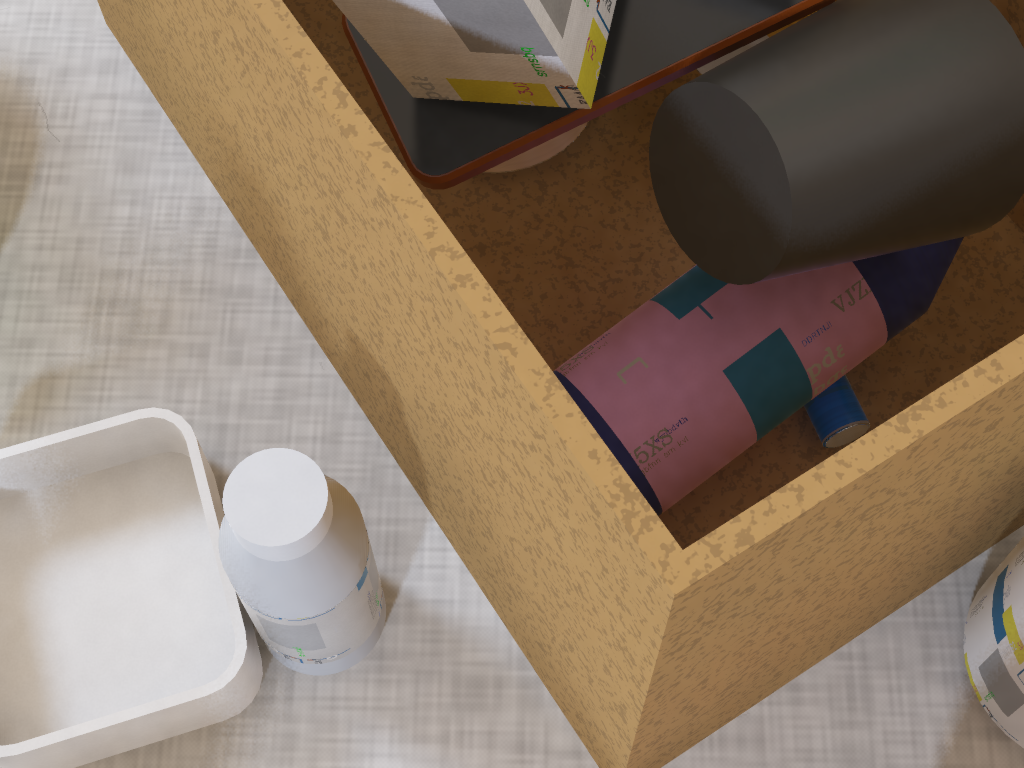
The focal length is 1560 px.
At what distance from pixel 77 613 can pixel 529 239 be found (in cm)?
21.8

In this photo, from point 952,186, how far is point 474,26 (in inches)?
5.67

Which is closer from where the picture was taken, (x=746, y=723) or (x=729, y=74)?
(x=729, y=74)

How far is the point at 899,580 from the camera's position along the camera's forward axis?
49.0 centimetres

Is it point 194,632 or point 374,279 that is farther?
point 194,632

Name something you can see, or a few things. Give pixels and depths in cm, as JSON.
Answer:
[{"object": "bottle", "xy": [301, 562], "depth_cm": 45.5}]

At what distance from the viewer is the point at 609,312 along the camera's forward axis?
23.35 inches

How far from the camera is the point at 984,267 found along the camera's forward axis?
600mm

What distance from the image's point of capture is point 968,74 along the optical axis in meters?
0.44

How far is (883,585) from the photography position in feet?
1.57

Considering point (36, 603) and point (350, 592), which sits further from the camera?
point (36, 603)

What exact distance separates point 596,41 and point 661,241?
0.17m

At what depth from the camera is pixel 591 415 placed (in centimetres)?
50.5

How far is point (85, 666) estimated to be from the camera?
0.54m

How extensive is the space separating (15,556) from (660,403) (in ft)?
0.77

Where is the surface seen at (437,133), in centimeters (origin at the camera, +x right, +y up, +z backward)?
(-2.2, 7.5, -46.7)

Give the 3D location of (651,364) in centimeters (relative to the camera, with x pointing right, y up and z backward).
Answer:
(4.5, 0.6, -50.8)

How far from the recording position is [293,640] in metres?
0.50
